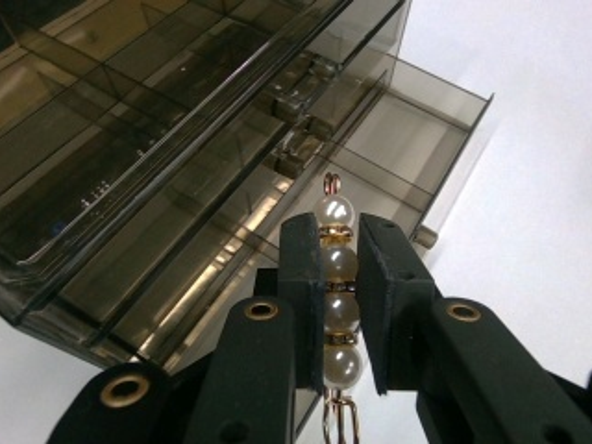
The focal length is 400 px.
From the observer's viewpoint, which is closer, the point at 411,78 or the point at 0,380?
the point at 0,380

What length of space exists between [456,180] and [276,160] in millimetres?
123

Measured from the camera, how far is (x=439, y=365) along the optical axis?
0.064 metres

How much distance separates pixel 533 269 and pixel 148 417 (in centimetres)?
21.6

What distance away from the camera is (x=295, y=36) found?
0.143 meters

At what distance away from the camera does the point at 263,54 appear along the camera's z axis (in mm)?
136

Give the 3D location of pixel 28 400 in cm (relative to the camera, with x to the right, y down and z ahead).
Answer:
(-11.8, 7.9, 17.7)

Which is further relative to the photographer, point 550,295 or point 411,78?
point 411,78

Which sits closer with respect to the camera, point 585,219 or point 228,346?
point 228,346

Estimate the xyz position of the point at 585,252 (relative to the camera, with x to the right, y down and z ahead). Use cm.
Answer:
(15.9, 1.7, 21.7)

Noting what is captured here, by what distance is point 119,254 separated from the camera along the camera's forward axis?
111 mm

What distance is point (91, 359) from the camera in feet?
0.396

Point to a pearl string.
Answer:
(339, 306)

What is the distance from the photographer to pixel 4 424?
0.172 metres

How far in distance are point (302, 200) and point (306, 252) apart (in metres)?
0.145

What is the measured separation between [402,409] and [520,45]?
280 mm

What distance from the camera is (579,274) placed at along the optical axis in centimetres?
21.0

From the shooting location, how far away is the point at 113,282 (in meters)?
0.116
